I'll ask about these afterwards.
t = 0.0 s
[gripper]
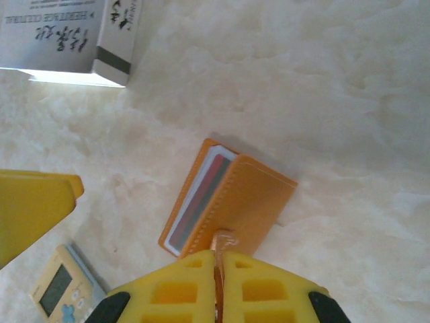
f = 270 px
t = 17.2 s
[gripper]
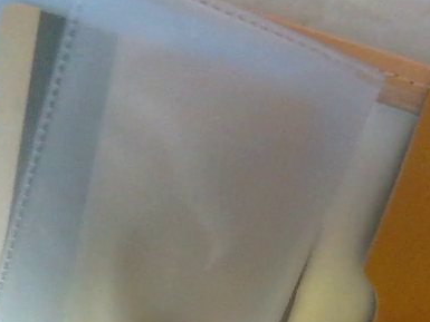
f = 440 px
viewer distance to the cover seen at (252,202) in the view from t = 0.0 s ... 164 mm
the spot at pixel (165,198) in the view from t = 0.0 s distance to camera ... 242 mm
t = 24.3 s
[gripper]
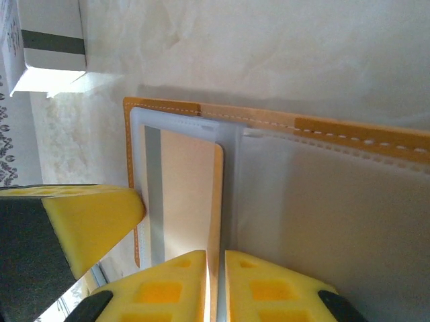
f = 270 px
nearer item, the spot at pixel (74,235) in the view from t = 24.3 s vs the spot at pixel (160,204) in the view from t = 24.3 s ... the spot at pixel (74,235) in the view from t = 24.3 s
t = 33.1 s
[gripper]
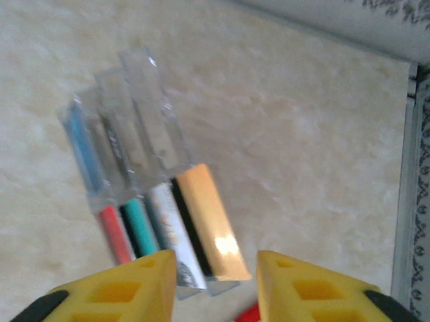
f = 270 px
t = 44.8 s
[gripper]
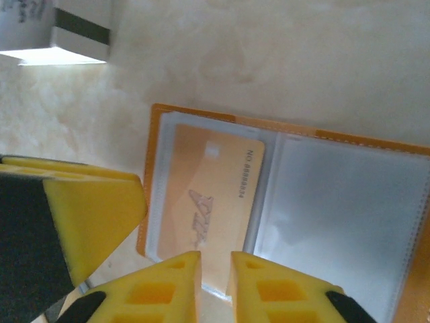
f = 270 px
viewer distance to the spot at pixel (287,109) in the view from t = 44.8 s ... 128 mm
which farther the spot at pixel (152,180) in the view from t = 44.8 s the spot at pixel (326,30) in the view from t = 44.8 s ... the spot at pixel (152,180) in the view from t = 44.8 s
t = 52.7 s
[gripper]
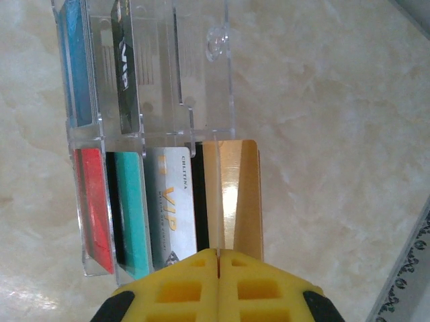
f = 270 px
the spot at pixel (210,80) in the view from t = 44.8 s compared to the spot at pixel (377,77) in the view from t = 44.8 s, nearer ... the spot at pixel (377,77) in the view from t = 44.8 s
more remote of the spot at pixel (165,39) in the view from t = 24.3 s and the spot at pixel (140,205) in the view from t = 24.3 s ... the spot at pixel (140,205) in the view from t = 24.3 s
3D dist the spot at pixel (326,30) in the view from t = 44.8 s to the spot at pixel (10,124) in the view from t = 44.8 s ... 375 mm
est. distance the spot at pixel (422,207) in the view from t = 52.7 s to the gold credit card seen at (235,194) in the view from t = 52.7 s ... 301 mm
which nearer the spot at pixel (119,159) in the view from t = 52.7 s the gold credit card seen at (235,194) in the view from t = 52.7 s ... the gold credit card seen at (235,194) in the view from t = 52.7 s
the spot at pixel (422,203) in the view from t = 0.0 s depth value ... 160 mm
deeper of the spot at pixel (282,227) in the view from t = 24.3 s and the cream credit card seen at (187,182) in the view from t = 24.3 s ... the cream credit card seen at (187,182) in the view from t = 24.3 s
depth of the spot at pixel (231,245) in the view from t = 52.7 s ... 134 mm
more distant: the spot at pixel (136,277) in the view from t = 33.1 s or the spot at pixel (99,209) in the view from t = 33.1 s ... the spot at pixel (99,209) in the view from t = 33.1 s
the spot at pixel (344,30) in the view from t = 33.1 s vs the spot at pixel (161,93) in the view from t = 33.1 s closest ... the spot at pixel (161,93) in the view from t = 33.1 s
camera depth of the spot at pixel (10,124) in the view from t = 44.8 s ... 330 mm
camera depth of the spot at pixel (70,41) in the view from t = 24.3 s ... 199 mm
